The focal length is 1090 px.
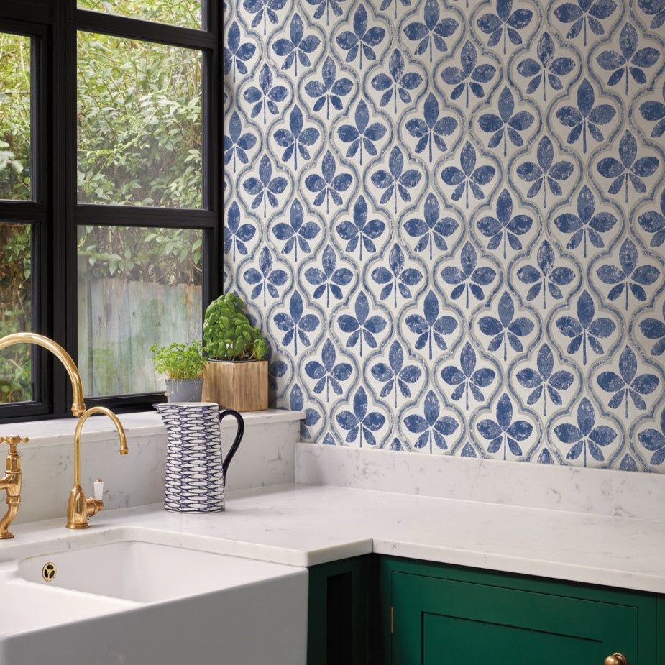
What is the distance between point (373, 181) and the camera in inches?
113

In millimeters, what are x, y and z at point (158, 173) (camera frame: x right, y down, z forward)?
(-498, -455, 3107)

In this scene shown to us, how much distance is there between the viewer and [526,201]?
2.62 m

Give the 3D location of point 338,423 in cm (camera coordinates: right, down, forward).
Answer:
(2, 25, 296)

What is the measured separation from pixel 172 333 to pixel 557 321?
1.12 meters

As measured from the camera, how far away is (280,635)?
209cm

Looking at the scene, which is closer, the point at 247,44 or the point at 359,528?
the point at 359,528

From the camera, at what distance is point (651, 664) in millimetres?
1924

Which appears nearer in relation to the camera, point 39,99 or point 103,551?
point 103,551

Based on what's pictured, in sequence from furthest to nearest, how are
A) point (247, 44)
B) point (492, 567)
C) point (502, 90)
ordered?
1. point (247, 44)
2. point (502, 90)
3. point (492, 567)

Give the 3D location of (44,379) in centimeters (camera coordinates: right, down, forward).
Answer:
(-74, 12, 281)

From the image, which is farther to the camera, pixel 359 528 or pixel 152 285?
pixel 152 285

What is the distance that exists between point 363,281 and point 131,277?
65cm

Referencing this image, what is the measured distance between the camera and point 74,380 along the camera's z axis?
2.34m

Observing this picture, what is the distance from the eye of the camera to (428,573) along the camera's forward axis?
85.5 inches

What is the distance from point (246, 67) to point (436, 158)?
72 centimetres

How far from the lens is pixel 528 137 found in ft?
8.57

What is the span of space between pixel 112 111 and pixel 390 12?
80 cm

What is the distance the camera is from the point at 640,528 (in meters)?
2.35

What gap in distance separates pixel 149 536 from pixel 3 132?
1.12 metres

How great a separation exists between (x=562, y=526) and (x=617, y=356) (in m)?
0.42

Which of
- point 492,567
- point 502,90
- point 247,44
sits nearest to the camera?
point 492,567

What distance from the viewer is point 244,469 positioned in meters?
2.87
